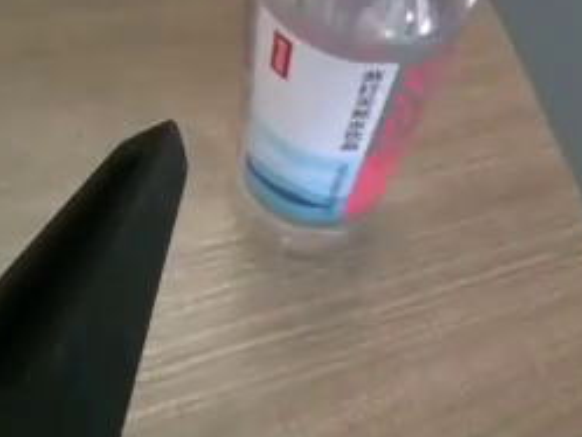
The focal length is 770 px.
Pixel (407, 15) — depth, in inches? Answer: Its depth is about 6.7 in.
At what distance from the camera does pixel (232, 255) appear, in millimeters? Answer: Close to 303 mm.
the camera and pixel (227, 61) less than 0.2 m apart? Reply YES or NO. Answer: NO
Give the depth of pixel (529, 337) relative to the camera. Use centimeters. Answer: About 30.7 cm.
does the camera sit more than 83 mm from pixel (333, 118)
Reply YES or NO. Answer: YES
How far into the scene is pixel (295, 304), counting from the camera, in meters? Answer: Somewhere near 0.301 m.
